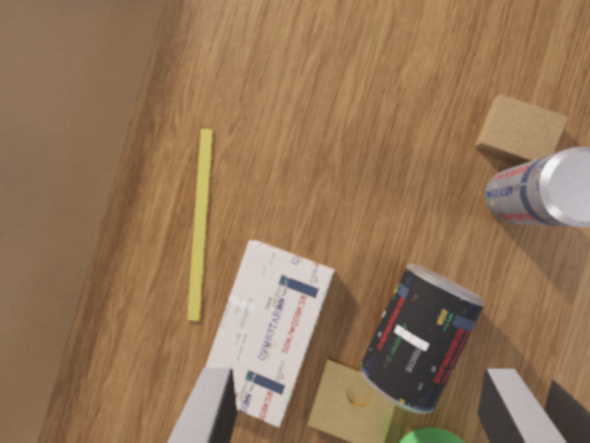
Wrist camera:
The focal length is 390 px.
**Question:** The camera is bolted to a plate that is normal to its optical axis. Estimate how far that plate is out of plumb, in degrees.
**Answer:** 79

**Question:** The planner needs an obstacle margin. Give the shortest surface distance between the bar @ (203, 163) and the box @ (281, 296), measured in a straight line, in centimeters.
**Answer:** 2.9

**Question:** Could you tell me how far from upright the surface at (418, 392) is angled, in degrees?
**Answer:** 74

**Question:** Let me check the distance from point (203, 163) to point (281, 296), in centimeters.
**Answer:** 16.7

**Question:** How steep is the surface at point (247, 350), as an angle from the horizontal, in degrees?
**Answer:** 0

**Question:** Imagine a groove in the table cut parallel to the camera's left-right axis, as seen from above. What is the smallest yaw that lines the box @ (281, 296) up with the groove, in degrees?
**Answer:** 71

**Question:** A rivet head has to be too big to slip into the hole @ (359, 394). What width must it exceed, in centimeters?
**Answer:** 2.6

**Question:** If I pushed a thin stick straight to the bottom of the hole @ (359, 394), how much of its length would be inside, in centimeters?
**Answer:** 0.7

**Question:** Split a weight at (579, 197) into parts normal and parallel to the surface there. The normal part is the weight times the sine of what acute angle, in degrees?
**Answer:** 90

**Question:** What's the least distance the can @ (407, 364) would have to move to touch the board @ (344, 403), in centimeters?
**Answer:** 0.6

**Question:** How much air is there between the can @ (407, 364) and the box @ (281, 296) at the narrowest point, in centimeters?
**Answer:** 5.4

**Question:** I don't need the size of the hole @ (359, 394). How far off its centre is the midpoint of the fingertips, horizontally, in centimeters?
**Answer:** 12.3

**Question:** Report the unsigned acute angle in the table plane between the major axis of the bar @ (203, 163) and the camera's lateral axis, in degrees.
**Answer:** 86

